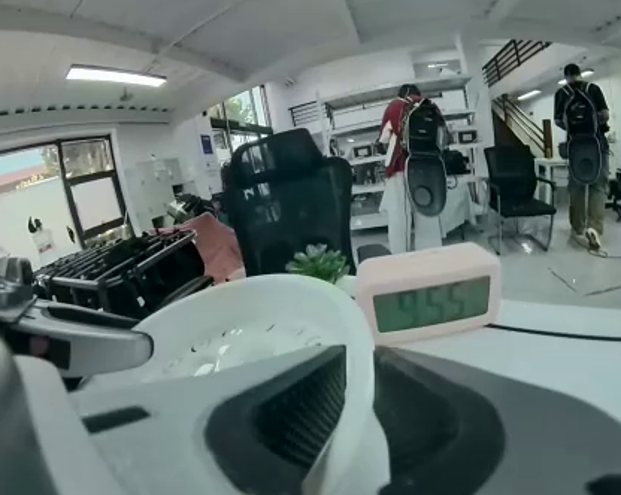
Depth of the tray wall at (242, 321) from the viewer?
19.2 cm
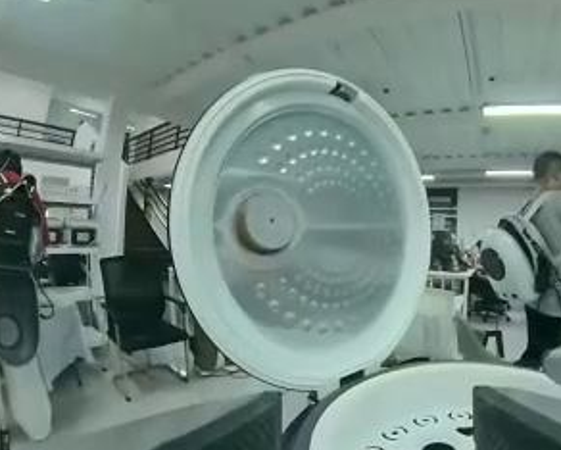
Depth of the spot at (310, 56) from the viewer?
267.7 cm
